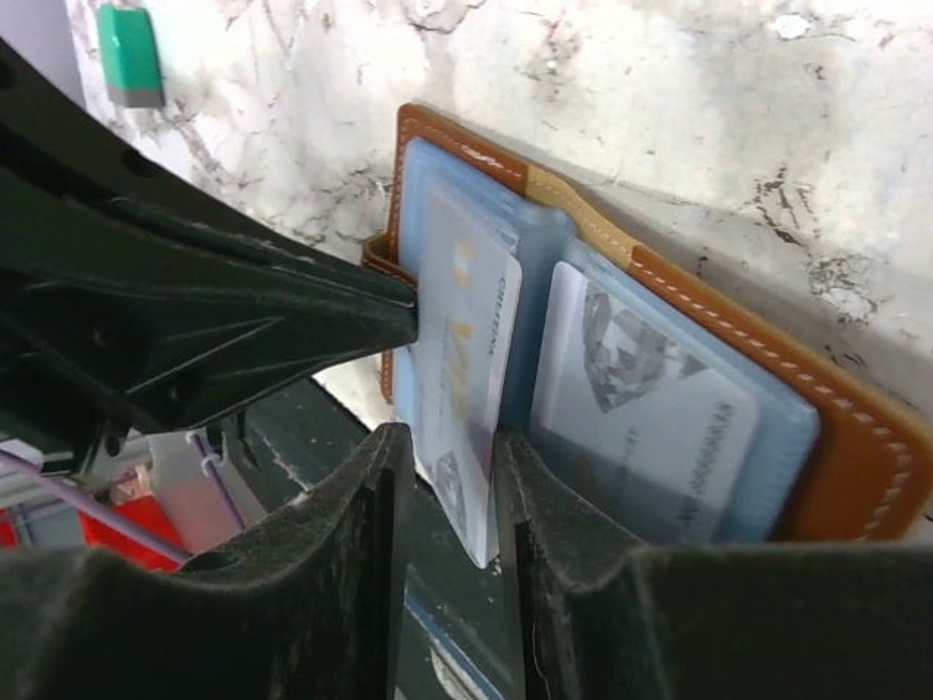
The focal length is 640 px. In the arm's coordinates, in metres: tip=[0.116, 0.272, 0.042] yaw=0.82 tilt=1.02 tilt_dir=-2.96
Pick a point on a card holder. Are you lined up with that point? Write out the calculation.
Card holder: at (879, 466)
Spot straight below the gripper: (549, 403)
Error right in the picture ~ 0.081 m
Error up in the picture ~ 0.023 m (measured parallel to the ground, though from here the point appears below the landing spot)
Picture right, in the arm's axes = (cos(yaw), sin(yaw)) = (cos(0.82), sin(0.82)) = (0.682, 0.731)
Picture up, in the arm's axes = (-sin(yaw), cos(yaw)) = (-0.731, 0.682)
Move = error right * picture right + error up * picture up = 0.081 * (0.682, 0.731) + 0.023 * (-0.731, 0.682) = (0.038, 0.075) m
New position = tip + move = (0.116, 0.272) + (0.038, 0.075) = (0.154, 0.347) m
Length of the move = sqrt(0.038**2 + 0.075**2) = 0.084 m
Lined up (within 0.02 m)? 0.084 >= 0.02, so no
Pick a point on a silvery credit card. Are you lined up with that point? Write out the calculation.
Silvery credit card: at (645, 419)
Spot straight below the gripper: (549, 403)
Error right in the picture ~ 0.047 m
Error up in the picture ~ 0.019 m (measured parallel to the ground, though from here the point appears below the landing spot)
Picture right, in the arm's axes = (cos(yaw), sin(yaw)) = (cos(0.82), sin(0.82)) = (0.682, 0.731)
Picture up, in the arm's axes = (-sin(yaw), cos(yaw)) = (-0.731, 0.682)
Move = error right * picture right + error up * picture up = 0.047 * (0.682, 0.731) + 0.019 * (-0.731, 0.682) = (0.018, 0.047) m
New position = tip + move = (0.116, 0.272) + (0.018, 0.047) = (0.134, 0.319) m
Length of the move = sqrt(0.018**2 + 0.047**2) = 0.050 m
Lined up (within 0.02 m)? 0.050 >= 0.02, so no
